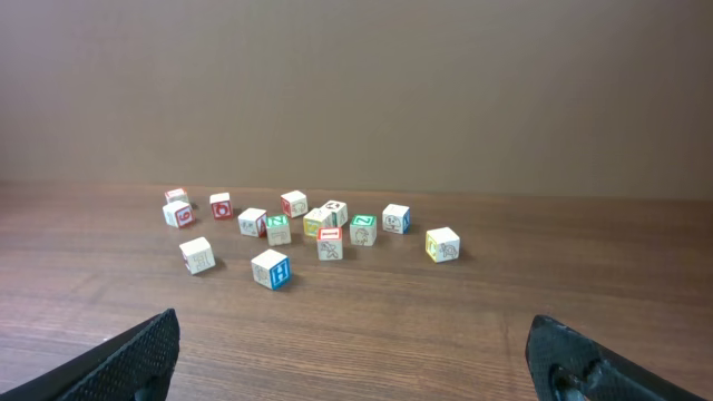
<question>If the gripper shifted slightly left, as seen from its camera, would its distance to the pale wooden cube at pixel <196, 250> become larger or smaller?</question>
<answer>Smaller</answer>
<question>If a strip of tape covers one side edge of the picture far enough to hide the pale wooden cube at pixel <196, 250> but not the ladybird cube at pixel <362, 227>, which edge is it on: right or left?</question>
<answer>Left</answer>
